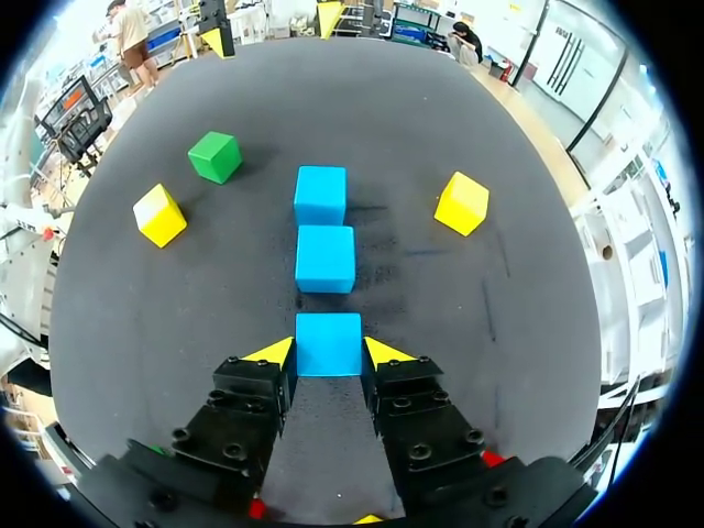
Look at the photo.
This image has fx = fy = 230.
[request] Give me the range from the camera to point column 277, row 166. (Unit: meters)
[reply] about 0.178 meters
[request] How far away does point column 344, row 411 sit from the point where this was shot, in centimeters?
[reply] about 11.3 centimeters
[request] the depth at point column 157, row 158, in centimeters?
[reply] about 18.5 centimeters
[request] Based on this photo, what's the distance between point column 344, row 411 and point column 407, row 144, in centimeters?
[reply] about 22.2 centimeters
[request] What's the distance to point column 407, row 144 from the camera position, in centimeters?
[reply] about 19.6 centimeters
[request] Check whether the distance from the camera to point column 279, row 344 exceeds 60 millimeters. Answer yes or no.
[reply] yes
